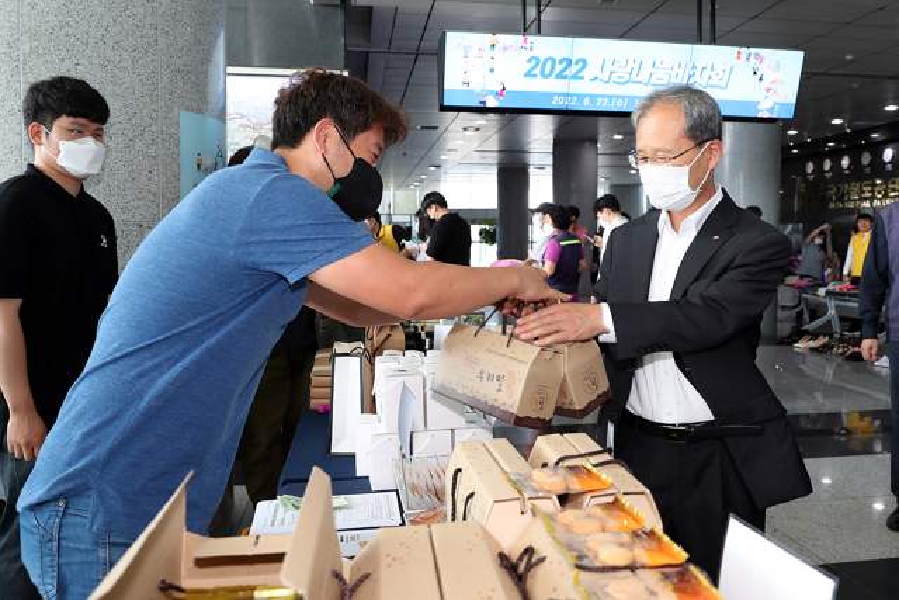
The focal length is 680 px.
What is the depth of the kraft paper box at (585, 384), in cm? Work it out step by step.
Edge pixels: (585, 340), (582, 418)
Physical span ≈ 20.1 cm
Apparent span = √((585 − 582)² + (418 − 340)²) = 78 px
Depth = focal length × physical span / apparent span = 680 × 20.1 / 78 = 175.2 cm
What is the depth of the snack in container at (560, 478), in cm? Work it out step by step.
Edge pixels: (513, 482), (607, 478)
Physical span ≈ 15.6 cm
Apparent span = √((607 − 513)² + (482 − 478)²) = 94 px
Depth = focal length × physical span / apparent span = 680 × 15.6 / 94 = 112.9 cm
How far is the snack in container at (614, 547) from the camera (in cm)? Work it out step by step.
Edge pixels: (564, 551), (682, 549)
Physical span ≈ 14.7 cm
Apparent span = √((682 − 564)² + (551 − 549)²) = 118 px
Depth = focal length × physical span / apparent span = 680 × 14.7 / 118 = 84.7 cm
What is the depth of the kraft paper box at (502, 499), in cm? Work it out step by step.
Edge pixels: (452, 451), (523, 530)
Physical span ≈ 17.8 cm
Apparent span = √((523 − 452)² + (530 − 451)²) = 106 px
Depth = focal length × physical span / apparent span = 680 × 17.8 / 106 = 114.2 cm
